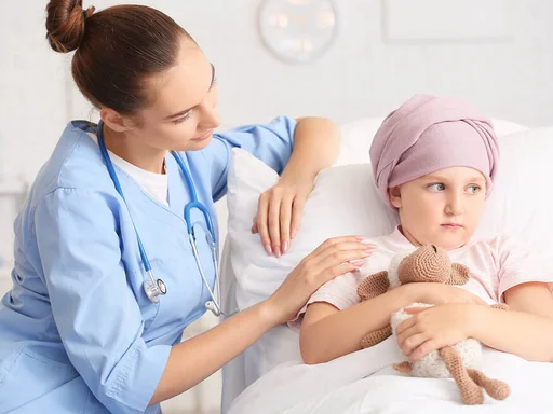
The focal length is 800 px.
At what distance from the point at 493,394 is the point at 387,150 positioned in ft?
1.90

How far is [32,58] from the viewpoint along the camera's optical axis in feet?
10.2

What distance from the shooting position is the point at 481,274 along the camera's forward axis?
144 centimetres

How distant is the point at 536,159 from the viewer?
5.51ft

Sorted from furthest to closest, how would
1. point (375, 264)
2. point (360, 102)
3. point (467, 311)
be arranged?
point (360, 102) > point (375, 264) > point (467, 311)

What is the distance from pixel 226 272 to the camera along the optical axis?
181cm

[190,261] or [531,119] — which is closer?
[190,261]

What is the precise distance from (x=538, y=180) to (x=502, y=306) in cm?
45

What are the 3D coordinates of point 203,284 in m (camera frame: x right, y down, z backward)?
(-0.14, 0.15, -1.52)

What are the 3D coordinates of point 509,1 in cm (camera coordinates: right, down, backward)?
(87, -77, -300)

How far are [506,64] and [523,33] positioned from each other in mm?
127

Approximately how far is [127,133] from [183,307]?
34cm

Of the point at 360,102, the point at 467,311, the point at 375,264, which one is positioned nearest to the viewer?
the point at 467,311

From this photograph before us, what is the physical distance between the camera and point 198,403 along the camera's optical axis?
2.81 metres

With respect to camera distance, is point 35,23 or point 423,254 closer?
point 423,254

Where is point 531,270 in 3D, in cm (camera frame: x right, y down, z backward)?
(45, 11, -141)

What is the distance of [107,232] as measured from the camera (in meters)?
1.33

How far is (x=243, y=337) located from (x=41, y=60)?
2060mm

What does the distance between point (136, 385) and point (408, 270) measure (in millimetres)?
488

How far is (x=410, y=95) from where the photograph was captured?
304 cm

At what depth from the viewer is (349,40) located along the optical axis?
3.01 m

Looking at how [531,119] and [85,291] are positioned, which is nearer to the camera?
[85,291]

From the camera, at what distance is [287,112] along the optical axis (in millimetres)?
3034
